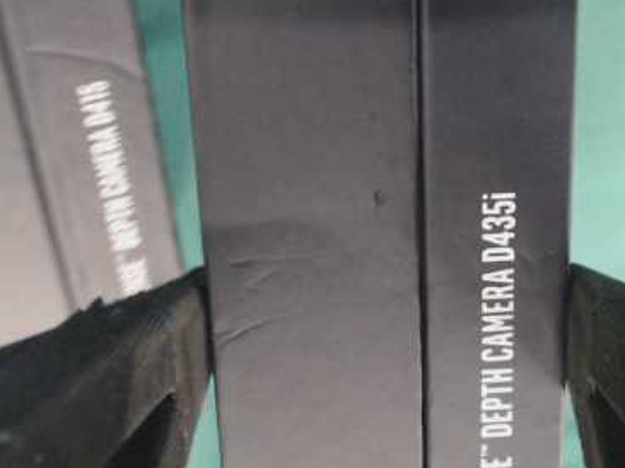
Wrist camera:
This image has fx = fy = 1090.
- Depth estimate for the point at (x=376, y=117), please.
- Around 0.143 m.
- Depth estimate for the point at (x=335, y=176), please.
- Around 0.146 m.
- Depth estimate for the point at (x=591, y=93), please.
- Around 0.326 m.
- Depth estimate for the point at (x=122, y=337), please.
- Around 0.130 m.
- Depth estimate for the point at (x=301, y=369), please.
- Around 0.153 m.
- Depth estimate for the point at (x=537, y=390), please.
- Around 0.154 m.
